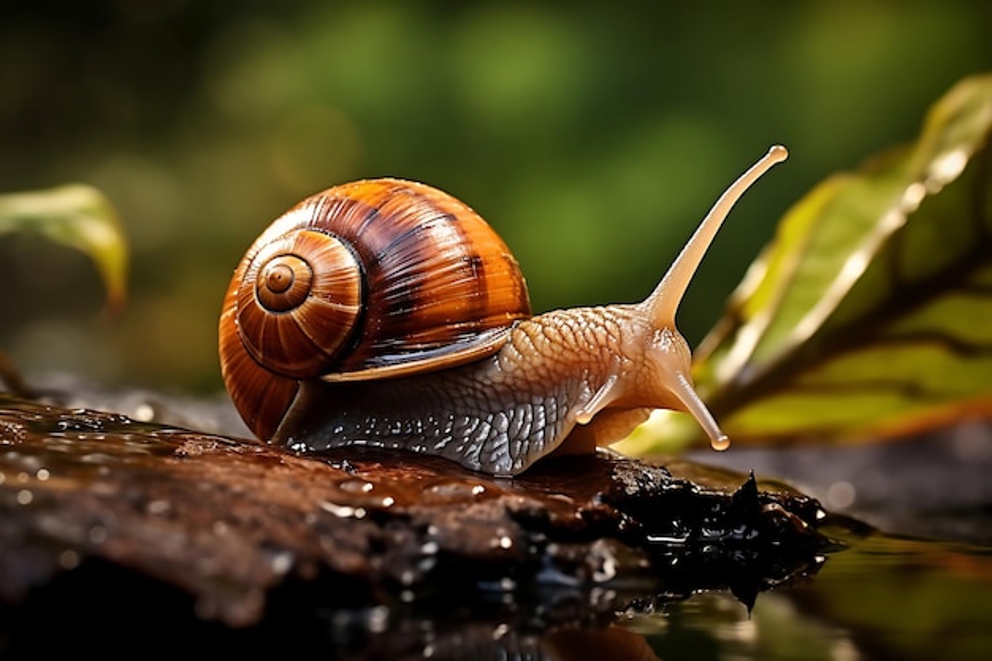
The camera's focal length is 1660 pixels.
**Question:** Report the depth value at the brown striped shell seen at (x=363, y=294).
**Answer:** About 18.6 centimeters.

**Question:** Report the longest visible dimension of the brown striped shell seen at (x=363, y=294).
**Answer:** About 3.4 centimeters.

